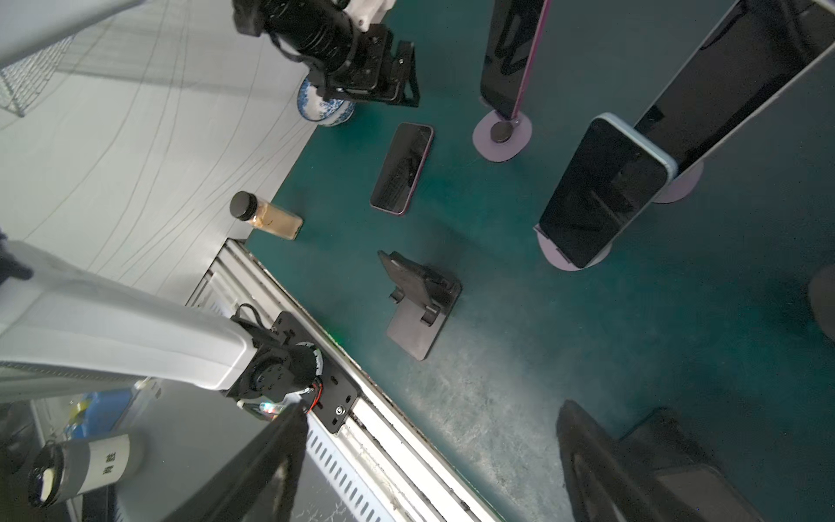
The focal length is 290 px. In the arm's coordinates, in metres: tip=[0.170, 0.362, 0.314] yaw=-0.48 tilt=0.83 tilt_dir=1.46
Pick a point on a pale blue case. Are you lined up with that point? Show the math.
Pale blue case: at (600, 193)
Going straight down, the gripper lands at: (517, 371)
Gap right in the image ≈ 0.092 m
Gap up in the image ≈ 0.142 m
Image right, in the arm's axes = (cos(yaw), sin(yaw)) = (cos(-0.48), sin(-0.48)) = (0.887, -0.462)
Image up, in the arm's axes = (-sin(yaw), cos(yaw)) = (0.462, 0.887)
Move = gap right × image right + gap up × image up = 0.092 × (0.887, -0.462) + 0.142 × (0.462, 0.887) = (0.147, 0.083) m
Goal = tip + move = (0.170, 0.362) + (0.147, 0.083) = (0.317, 0.445) m
Distance to move = √(0.147² + 0.083²) = 0.169 m
Lined up (within 0.02 m)? 0.169 ≥ 0.02, so no
